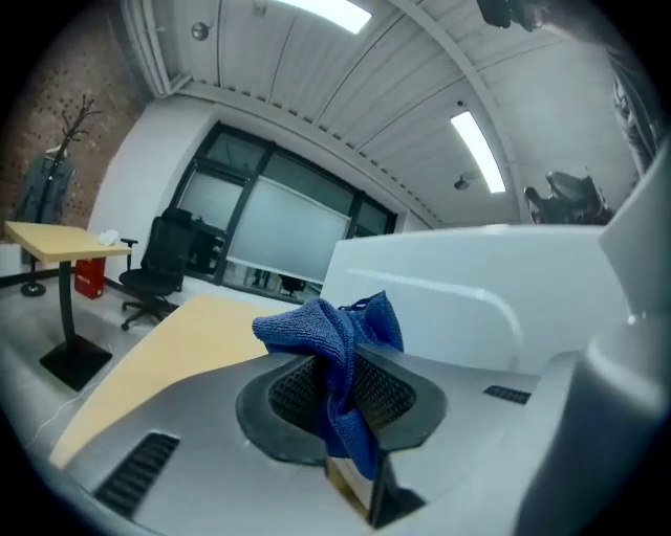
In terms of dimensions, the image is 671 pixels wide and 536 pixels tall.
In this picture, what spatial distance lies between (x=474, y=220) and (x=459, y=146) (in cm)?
201.9

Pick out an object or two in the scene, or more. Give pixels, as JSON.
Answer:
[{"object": "bunched blue cloth", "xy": [333, 333]}]

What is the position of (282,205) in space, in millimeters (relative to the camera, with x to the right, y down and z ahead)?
(-833, -943, 2238)

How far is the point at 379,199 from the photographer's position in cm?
290.0

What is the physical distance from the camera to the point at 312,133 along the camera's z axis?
1.859 metres

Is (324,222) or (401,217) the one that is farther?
(401,217)

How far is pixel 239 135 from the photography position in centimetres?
177.3

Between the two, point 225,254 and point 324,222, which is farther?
point 324,222

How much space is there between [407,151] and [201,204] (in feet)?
9.655

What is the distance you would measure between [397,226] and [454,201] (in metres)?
1.222

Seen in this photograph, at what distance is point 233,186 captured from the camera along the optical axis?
6.080 feet

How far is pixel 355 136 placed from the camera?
1.884 m

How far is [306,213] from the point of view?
2433 millimetres

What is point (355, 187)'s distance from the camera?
9.018 ft

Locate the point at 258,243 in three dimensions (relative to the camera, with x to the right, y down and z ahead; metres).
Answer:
(-1.138, -0.352, 2.129)

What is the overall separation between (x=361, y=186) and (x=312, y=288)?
2.008 meters

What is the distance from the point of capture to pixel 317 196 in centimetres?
254.9

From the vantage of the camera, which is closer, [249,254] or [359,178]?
[249,254]
